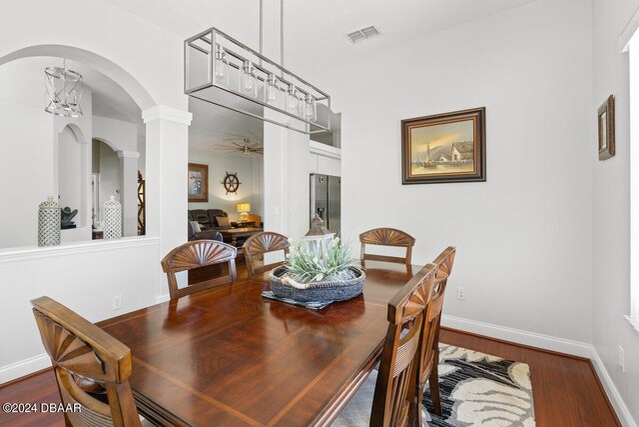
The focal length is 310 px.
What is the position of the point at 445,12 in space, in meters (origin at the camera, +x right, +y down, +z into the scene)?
(1.12, -1.78, 2.73)

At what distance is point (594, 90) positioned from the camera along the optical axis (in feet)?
7.64

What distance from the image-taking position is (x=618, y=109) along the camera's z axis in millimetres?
1761

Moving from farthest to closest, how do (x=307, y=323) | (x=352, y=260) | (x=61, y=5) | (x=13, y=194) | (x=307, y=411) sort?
(x=13, y=194) → (x=61, y=5) → (x=352, y=260) → (x=307, y=323) → (x=307, y=411)

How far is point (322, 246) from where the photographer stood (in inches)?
59.5

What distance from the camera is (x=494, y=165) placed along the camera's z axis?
9.05ft

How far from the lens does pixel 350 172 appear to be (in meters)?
3.58

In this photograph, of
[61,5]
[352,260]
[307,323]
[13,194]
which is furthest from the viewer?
[13,194]

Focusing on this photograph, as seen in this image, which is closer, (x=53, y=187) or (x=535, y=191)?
(x=535, y=191)

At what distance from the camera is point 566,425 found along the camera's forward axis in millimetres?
1673

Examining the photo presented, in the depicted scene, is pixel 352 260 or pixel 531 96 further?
pixel 531 96

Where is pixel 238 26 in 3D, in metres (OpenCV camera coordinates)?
(-0.77, -1.77, 2.92)

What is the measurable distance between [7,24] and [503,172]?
387 cm

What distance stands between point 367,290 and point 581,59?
2.54 meters

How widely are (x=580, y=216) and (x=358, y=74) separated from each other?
8.26ft

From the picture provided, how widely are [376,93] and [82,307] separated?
338cm

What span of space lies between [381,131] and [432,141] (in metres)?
0.58

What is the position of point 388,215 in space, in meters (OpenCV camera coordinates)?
(0.75, 0.02, 3.32)

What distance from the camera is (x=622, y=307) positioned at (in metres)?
1.69

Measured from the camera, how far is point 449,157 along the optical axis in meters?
2.96

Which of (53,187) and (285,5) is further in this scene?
(53,187)

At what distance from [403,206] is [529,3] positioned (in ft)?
6.59

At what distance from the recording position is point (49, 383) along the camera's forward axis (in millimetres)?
2070
